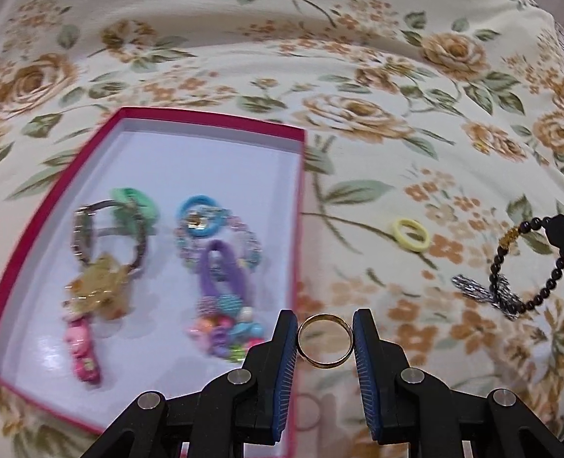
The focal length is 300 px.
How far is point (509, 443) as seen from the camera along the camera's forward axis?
1.56 inches

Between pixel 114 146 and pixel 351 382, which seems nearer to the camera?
pixel 351 382

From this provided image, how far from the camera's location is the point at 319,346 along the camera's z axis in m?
0.18

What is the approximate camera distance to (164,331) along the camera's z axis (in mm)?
179

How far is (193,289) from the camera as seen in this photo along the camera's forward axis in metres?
0.20

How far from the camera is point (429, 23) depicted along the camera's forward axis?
511 millimetres

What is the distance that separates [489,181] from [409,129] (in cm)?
13.1

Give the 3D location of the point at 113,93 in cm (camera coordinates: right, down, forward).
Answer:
(-26.0, -20.2, 37.5)

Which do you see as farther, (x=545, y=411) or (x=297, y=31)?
(x=297, y=31)

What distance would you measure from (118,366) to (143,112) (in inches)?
10.13

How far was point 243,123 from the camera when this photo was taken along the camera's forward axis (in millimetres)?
303

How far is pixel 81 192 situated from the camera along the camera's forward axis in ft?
0.79

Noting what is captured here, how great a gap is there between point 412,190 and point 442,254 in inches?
3.36

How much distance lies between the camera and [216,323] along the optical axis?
175mm

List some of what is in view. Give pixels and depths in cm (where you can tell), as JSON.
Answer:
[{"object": "thin gold metal ring", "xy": [324, 341]}, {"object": "pale yellow plastic ring", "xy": [410, 233]}, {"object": "dark round-bead bracelet", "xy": [524, 267]}, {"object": "shallow white-lined red box", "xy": [299, 181], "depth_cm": 25.9}, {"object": "crumpled silver chain", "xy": [478, 290]}]

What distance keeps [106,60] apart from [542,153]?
2.912 feet

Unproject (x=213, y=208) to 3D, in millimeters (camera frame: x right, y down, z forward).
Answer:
(-56, -17, 244)
